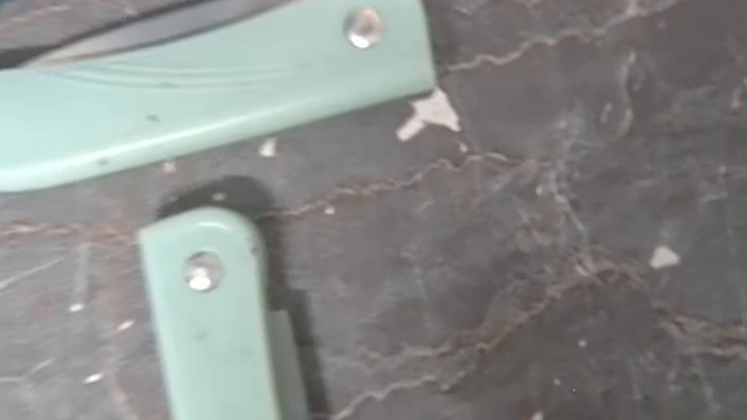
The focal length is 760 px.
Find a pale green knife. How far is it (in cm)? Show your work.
Position in the image: (275, 56)
Edges: (160, 14), (197, 151)
Span in the image = sqrt((197 - 160)^2 + (151 - 14)^2) = 142 px
True span ≈ 2.7 cm
Distance from the camera = focal length * true span / span in the image = 760 * 2.7 / 142 = 14.5 cm
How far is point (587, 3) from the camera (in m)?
0.135
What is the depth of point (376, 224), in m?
0.139
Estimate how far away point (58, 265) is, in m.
0.150
